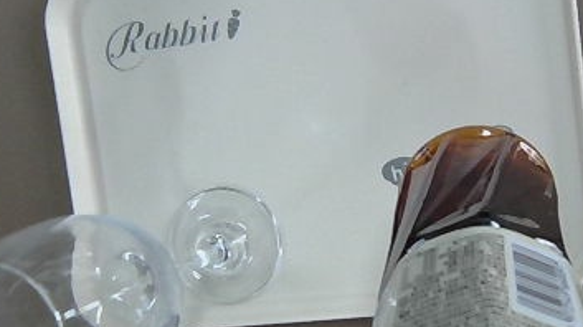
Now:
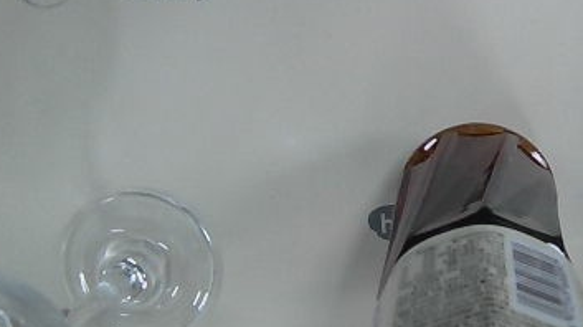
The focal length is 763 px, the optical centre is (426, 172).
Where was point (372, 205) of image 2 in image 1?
[383, 161]
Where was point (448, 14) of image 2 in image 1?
[407, 5]
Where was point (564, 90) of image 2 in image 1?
[506, 40]
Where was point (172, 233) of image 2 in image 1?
[244, 213]
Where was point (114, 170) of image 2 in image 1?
[196, 176]
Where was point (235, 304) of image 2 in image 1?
[299, 258]
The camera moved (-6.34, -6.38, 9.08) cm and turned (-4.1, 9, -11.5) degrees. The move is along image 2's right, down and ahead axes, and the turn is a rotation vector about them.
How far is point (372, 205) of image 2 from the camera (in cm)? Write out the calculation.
Same point in image 1: (383, 161)
Lens distortion: small
Corrected for the turn = (383, 161) rotated by (4.1, -9, 11.5) degrees = (270, 85)
Shift in y = 85 - 205 = -120 px
Pixels from centre = 85 - 172 = -87 px
Depth = (focal length · move down - pixels from centre · move ahead) / shift = (763 · (-6.38) - (-87) · 9.08) / (-120) = (-4867.94 - (-789.96)) / (-120) = -4077.98 / (-120) = 34.0 cm
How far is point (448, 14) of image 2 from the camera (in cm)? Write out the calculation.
Same point in image 1: (407, 5)
Lens distortion: small
Corrected for the turn = (407, 5) rotated by (4.1, -9, 11.5) degrees = (326, -68)
Shift in x = 326 - 448 = -122 px
Pixels from centre = 326 - 426 = -100 px
Depth = (focal length · move right - pixels from centre · move ahead) / shift = (763 · (-6.34) - (-100) · 9.08) / (-122) = (-4837.42 - (-908)) / (-122) = -3929.42 / (-122) = 32.2 cm
